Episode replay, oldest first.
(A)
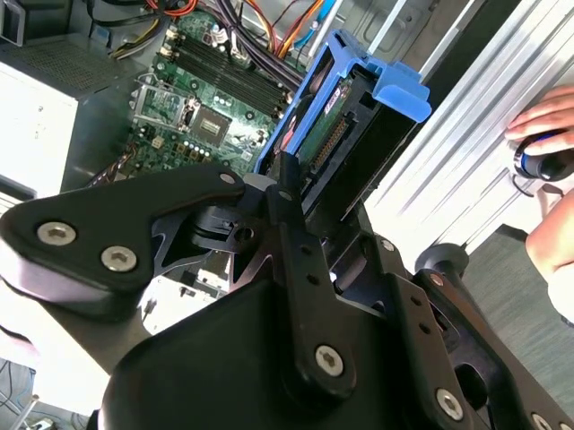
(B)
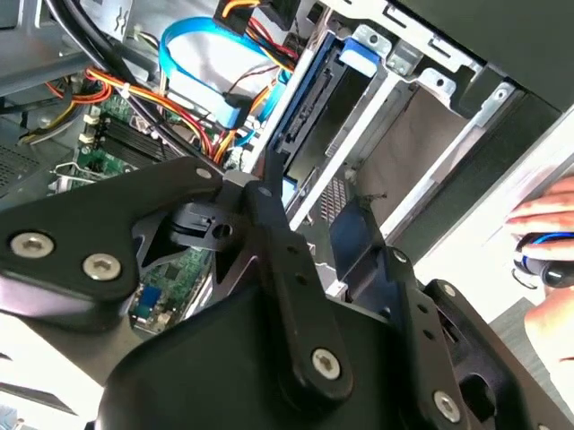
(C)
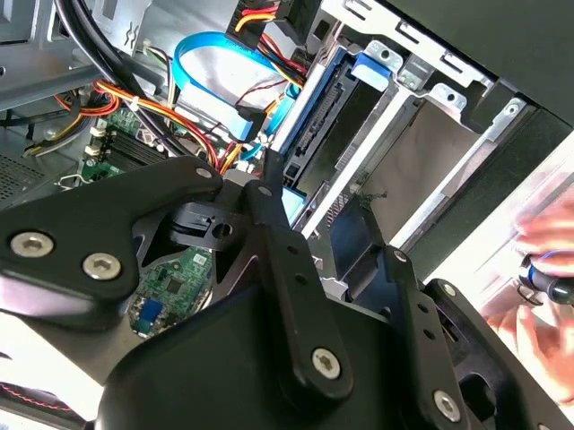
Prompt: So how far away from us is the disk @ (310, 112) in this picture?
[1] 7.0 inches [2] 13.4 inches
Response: 1

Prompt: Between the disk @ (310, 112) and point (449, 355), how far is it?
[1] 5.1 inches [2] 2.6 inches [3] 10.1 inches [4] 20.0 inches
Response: 1

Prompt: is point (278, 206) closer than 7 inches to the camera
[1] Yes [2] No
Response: 1

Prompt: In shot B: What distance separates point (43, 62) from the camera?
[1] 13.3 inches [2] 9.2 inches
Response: 2

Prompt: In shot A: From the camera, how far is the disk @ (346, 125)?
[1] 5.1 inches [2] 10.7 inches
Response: 1

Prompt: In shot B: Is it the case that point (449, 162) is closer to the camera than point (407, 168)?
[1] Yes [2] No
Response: 1

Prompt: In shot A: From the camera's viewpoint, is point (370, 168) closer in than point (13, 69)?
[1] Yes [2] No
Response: 1

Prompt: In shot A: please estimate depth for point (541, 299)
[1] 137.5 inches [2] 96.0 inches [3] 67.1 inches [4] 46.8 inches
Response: 3

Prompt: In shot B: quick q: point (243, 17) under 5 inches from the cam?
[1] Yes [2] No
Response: 2

